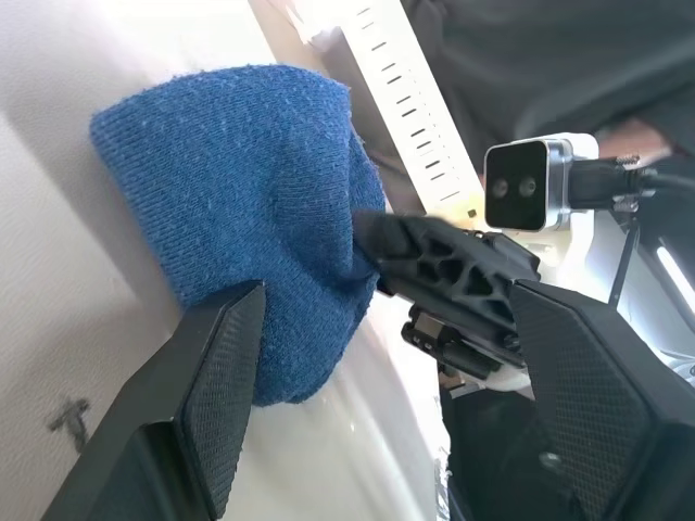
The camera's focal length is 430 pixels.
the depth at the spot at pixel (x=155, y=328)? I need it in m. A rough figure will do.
0.09
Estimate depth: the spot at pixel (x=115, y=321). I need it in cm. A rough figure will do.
8
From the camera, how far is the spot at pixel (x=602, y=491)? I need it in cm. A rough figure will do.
7
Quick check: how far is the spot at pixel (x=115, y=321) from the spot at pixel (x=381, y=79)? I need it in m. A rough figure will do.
0.30
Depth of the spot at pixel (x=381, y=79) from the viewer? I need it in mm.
334
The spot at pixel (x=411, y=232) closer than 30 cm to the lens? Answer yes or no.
yes
